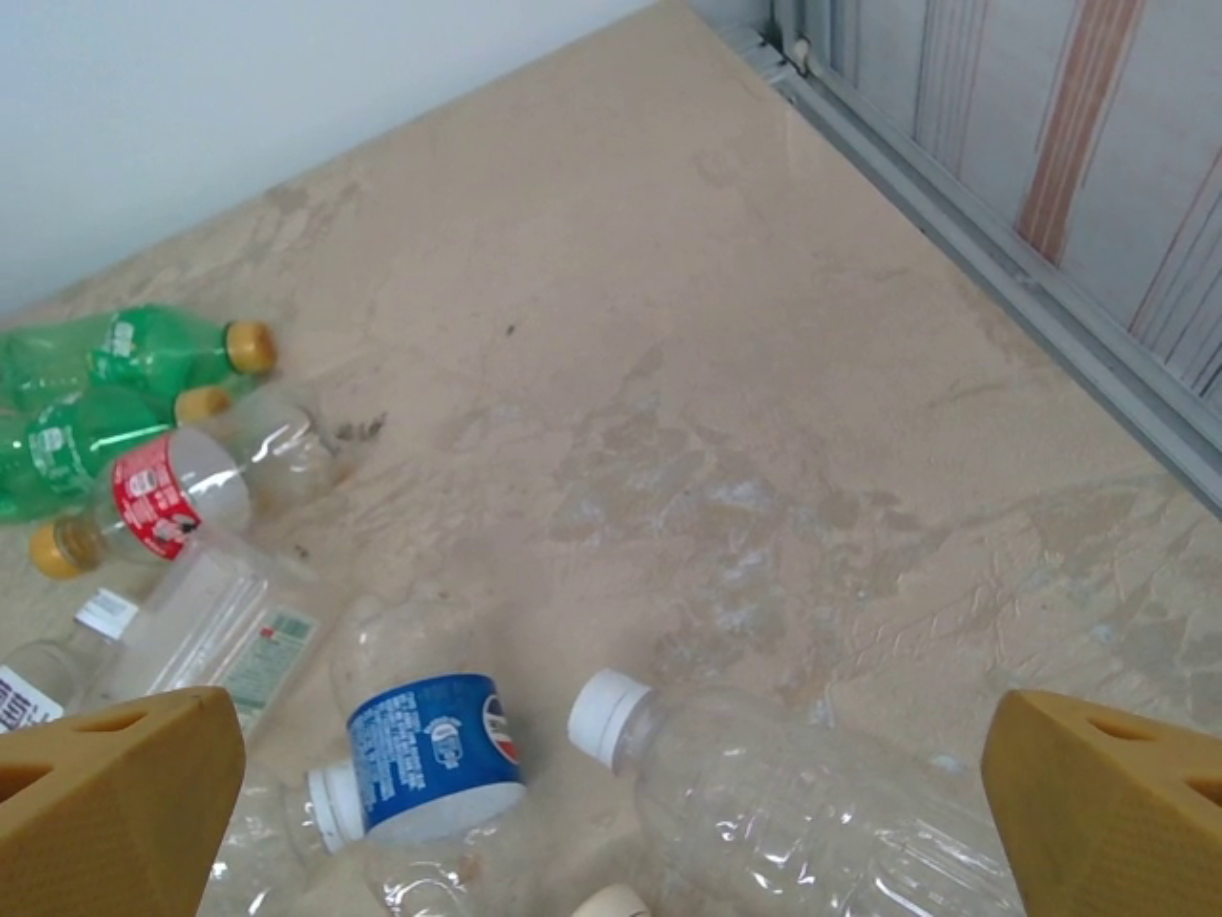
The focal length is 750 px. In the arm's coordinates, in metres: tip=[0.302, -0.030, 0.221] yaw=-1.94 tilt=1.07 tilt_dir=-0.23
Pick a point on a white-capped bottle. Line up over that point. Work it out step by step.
White-capped bottle: at (774, 810)
Where the gripper would land: (741, 853)
Gap right in the picture ~ 0.011 m
Gap up in the picture ~ 0.011 m
Picture right, in the arm's axes = (cos(yaw), sin(yaw)) = (cos(-1.94), sin(-1.94)) = (-0.361, -0.933)
Picture up, in the arm's axes = (-sin(yaw), cos(yaw)) = (0.933, -0.361)
Move = gap right * picture right + gap up * picture up = 0.011 * (-0.361, -0.933) + 0.011 * (0.933, -0.361) = (0.006, -0.014) m
New position = tip + move = (0.302, -0.030) + (0.006, -0.014) = (0.308, -0.044) m
Distance to move = sqrt(0.006**2 + (-0.014)**2) = 0.015 m
Lined up before moving (within 0.02 m)? 0.015 < 0.02, so yes
